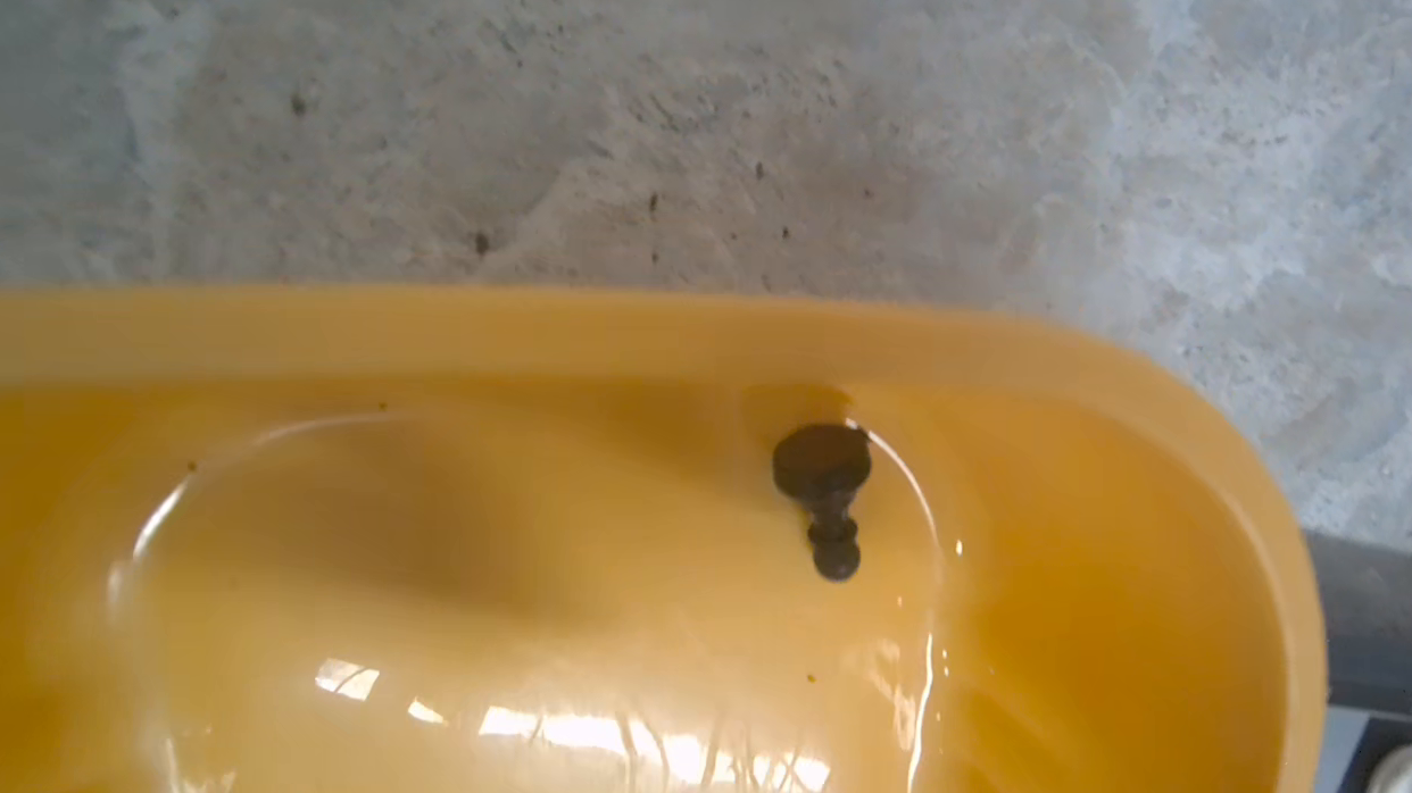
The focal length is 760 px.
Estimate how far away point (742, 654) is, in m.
0.138
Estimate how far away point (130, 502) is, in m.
0.104
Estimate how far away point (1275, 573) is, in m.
0.078
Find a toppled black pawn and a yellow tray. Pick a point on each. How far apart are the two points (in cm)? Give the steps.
Toppled black pawn: at (820, 459), depth: about 12.3 cm
Yellow tray: at (282, 634), depth: about 11.6 cm
Offset across the image: about 8.6 cm
Depth offset = 12.3 - 11.6 = 0.7 cm
Straight-line distance = sqrt(offset across the image^2 + depth offset^2) = sqrt(8.6^2 + 0.7^2) = 8.6 cm
